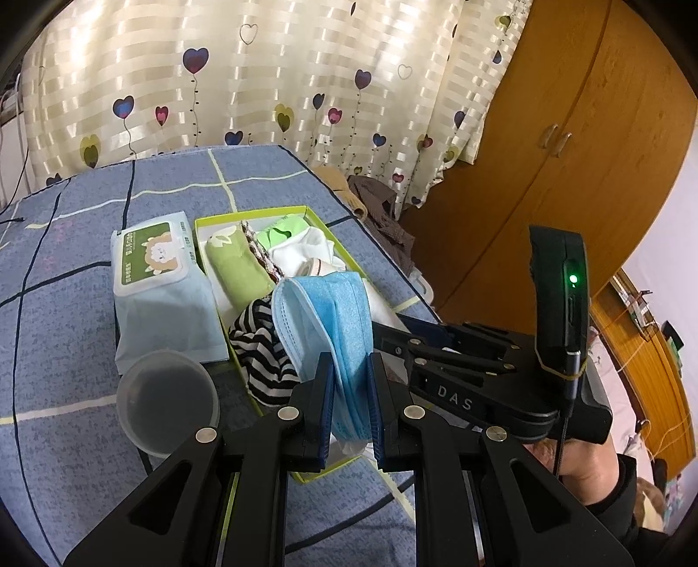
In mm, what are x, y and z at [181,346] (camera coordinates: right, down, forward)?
(-120, 39, 166)

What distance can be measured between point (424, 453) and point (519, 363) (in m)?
0.098

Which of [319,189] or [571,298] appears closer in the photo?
[571,298]

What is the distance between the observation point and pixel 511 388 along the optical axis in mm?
101

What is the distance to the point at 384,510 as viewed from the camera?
16.0 centimetres

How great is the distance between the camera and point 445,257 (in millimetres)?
1024

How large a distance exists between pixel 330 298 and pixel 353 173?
87.0cm

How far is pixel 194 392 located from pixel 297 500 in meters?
0.109

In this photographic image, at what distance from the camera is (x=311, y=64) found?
1.466 ft

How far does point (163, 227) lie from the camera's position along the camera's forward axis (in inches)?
7.90

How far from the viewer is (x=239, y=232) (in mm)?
268

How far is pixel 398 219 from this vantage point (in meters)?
1.077

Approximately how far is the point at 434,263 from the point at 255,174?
84.0cm

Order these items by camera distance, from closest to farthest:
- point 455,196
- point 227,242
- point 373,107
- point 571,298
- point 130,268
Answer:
point 571,298 → point 130,268 → point 227,242 → point 373,107 → point 455,196

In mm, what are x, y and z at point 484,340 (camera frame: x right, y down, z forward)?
(98, 34, 171)

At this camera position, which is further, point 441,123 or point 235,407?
point 441,123

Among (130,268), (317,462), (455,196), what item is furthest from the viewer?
(455,196)

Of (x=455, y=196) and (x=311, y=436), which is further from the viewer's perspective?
(x=455, y=196)

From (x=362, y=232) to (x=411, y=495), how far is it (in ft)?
1.083

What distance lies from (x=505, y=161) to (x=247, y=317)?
92.7 centimetres

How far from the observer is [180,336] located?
16.5 cm

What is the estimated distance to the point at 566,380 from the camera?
88mm

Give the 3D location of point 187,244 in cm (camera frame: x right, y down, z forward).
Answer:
(-13.6, -4.1, 19.8)
